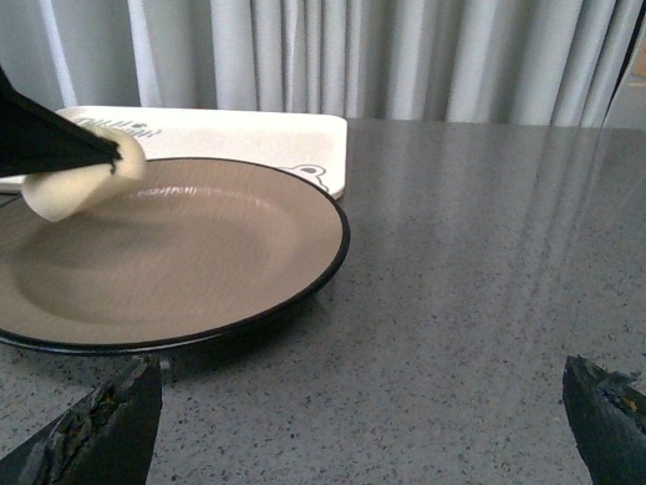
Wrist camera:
camera to point (549, 44) distance pls
Give it in meters. A rough figure will do. 0.66 metres
How far from the camera would you say point (390, 148) is in meters? A rough figure will do. 0.60 metres
Of the two, point (123, 3) and point (364, 203), which one is farther back? point (123, 3)
Estimate the true distance between point (123, 3) and point (299, 196). Give it in meters. A rough figure will do. 0.52 metres
From where this photo was taken, how far away is point (54, 352) in meters? A rough figure will do. 0.20 metres
Find the distance between point (299, 196) and the camera. Give it in meters. A rough figure will do. 0.35 metres
At what distance from the camera does point (249, 336) appear in meters? A rough figure will do. 0.28 metres
